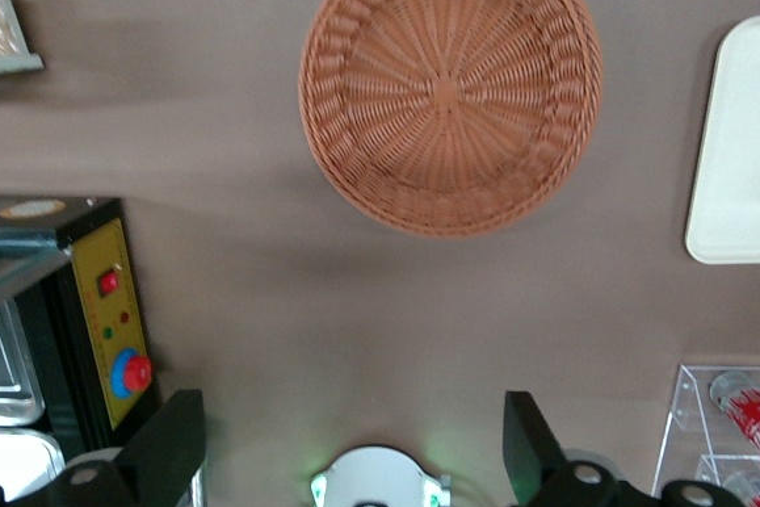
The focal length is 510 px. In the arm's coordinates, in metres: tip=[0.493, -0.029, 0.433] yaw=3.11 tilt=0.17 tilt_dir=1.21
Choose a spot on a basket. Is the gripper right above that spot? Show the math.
Basket: pixel (449, 76)
Where the gripper would land: (403, 159)
Error right in the image ≈ 0.048 m
Error up in the image ≈ 0.086 m
Image right, in the arm's axes = (cos(yaw), sin(yaw)) = (cos(3.11), sin(3.11)) = (-1.000, 0.032)
Image up, in the arm's axes = (-sin(yaw), cos(yaw)) = (-0.032, -1.000)
Move = error right × image right + error up × image up = 0.048 × (-1.000, 0.032) + 0.086 × (-0.032, -1.000) = (-0.051, -0.084) m
Goal = tip + move = (0.493, -0.029) + (-0.051, -0.084) = (0.442, -0.113) m
Length of the move = √((-0.051)² + (-0.084)²) = 0.098 m
Lined up (within 0.02 m)? 0.098 ≥ 0.02, so no
